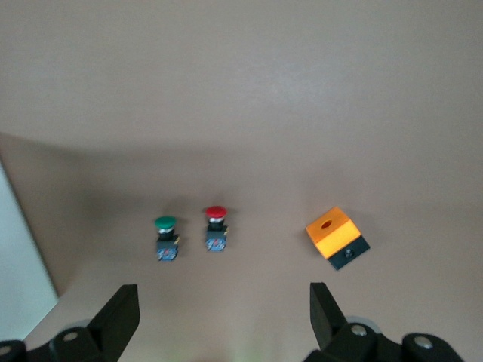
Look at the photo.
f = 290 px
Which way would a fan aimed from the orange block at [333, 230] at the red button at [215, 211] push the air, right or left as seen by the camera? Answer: left
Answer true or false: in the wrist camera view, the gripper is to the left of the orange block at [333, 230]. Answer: true
